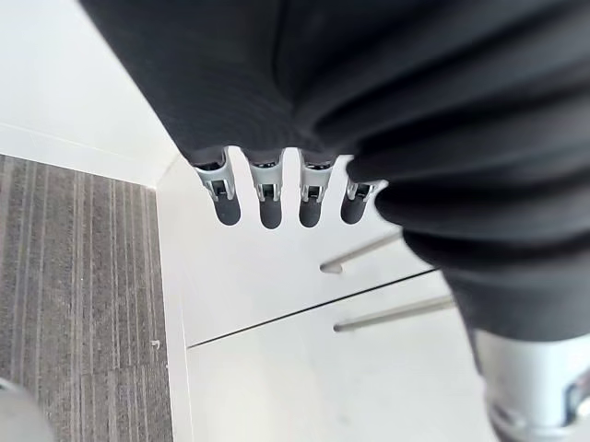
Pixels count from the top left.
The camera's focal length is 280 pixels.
The depth of the spot at pixel (574, 122) is 1.8 inches.
The estimated depth of the spot at pixel (189, 145) from the camera is 3.6 inches.
The range from the camera to the spot at pixel (493, 350) is 3.2 inches.
The direct distance between the spot at pixel (189, 145) and the spot at pixel (27, 166) works out to 26.4 inches.
Of the two, the spot at pixel (55, 181) and the spot at pixel (481, 341), the farther is the spot at pixel (55, 181).
Comparing how far the spot at pixel (27, 166) and the spot at pixel (392, 389) are from the camera, the nearer is the spot at pixel (392, 389).
The distance of the spot at pixel (574, 122) from the spot at pixel (481, 341) is about 2.5 inches.
